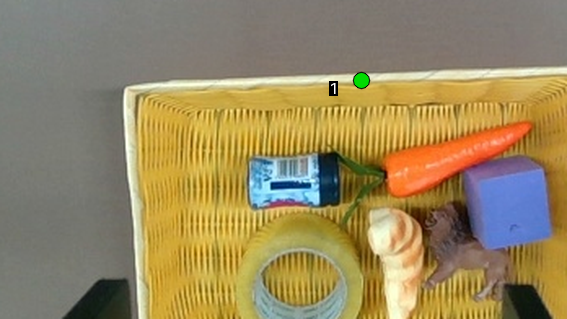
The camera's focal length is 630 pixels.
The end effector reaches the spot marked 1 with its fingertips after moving 0 in right, 0 in up and 14 in forward.
